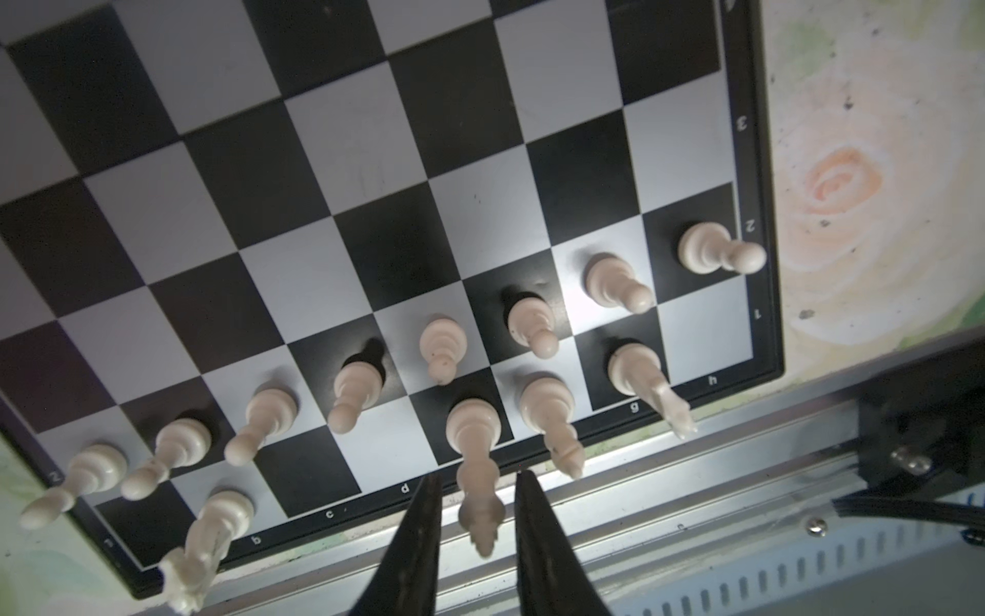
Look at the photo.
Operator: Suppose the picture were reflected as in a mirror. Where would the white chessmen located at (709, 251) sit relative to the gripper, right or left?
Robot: left
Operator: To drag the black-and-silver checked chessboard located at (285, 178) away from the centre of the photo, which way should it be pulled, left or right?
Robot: left
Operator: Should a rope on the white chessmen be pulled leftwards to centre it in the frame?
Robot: yes
